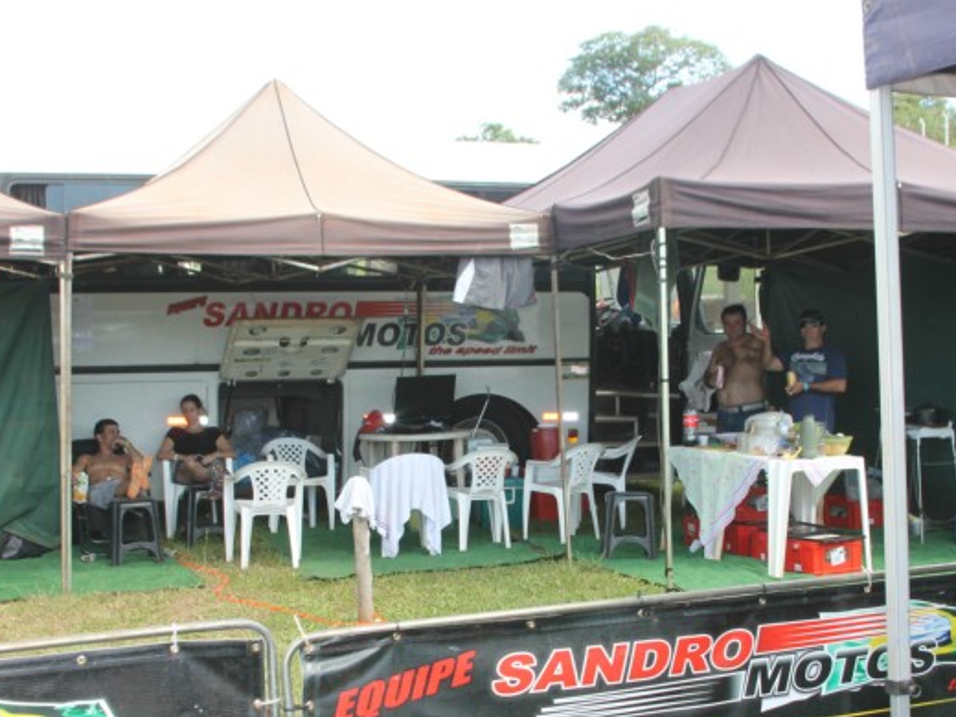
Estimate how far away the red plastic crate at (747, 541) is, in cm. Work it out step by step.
Edges: (723, 539), (766, 539)
True size ≈ 29.7 cm
Size in pixels = 766 − 723 = 43 px
Focal length ≈ 1150 px
Depth = focal length × true size ÷ size in pixels = 1150 × 29.7 ÷ 43 = 794.3 cm
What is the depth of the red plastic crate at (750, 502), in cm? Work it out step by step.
Edges: (753, 485), (753, 521)
True size ≈ 24.5 cm
Size in pixels = 521 − 485 = 36 px
Depth = focal length × true size ÷ size in pixels = 1150 × 24.5 ÷ 36 = 782.6 cm
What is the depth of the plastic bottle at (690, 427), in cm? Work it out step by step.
Edges: (690, 408), (690, 445)
True size ≈ 24.8 cm
Size in pixels = 445 − 408 = 37 px
Depth = focal length × true size ÷ size in pixels = 1150 × 24.8 ÷ 37 = 770.8 cm
